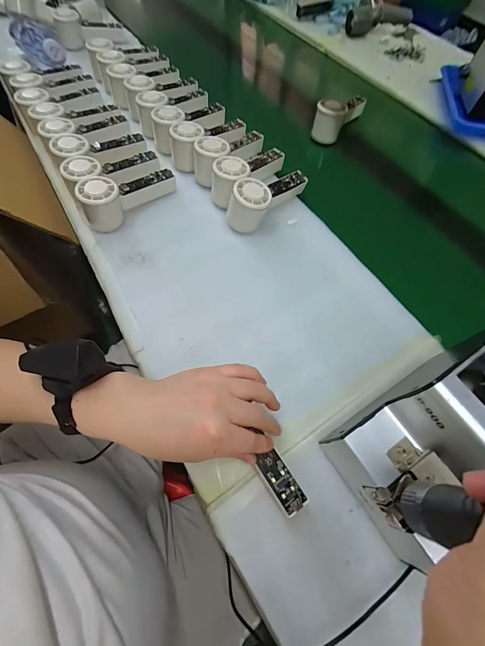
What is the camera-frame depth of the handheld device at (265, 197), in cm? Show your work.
Opposite edges: (229, 227), (298, 170)
Real size parallel to the image plane ≈ 14.0 cm
Apparent size = sqrt((298 - 229)^2 + (227 - 170)^2) = 89 px
Focal length ≈ 300 px
Distance = focal length * real size / apparent size = 300 * 14.0 / 89 = 47.2 cm
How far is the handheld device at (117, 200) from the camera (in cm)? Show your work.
Opposite edges: (76, 199), (176, 187)
Real size parallel to the image plane ≈ 15.5 cm
Apparent size = sqrt((176 - 76)^2 + (199 - 187)^2) = 101 px
Distance = focal length * real size / apparent size = 300 * 15.5 / 101 = 46.0 cm
